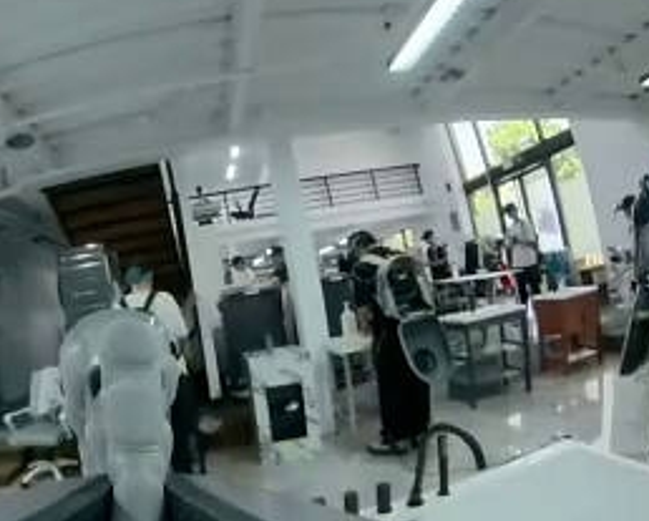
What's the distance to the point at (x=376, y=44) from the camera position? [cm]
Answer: That's 291.1 centimetres.
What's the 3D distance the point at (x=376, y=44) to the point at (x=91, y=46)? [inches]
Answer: 81.7 inches or so.
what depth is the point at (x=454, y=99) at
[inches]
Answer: 157.6 inches.
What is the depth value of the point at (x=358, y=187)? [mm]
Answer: 4982 millimetres.
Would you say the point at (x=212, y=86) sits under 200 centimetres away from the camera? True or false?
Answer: false
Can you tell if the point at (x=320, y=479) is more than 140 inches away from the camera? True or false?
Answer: false
